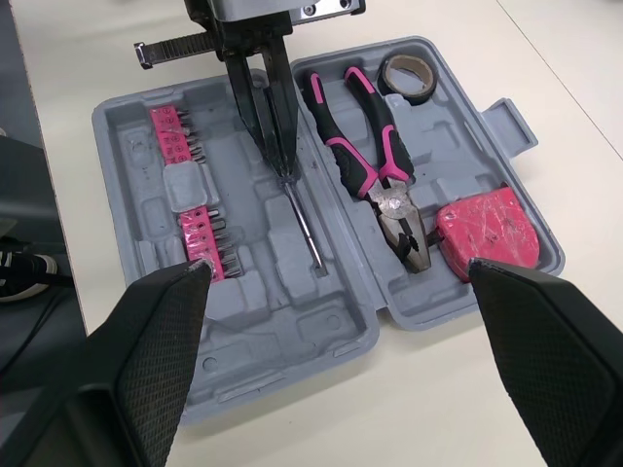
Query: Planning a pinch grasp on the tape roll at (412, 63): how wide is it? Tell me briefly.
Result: My estimate is 4.0cm.
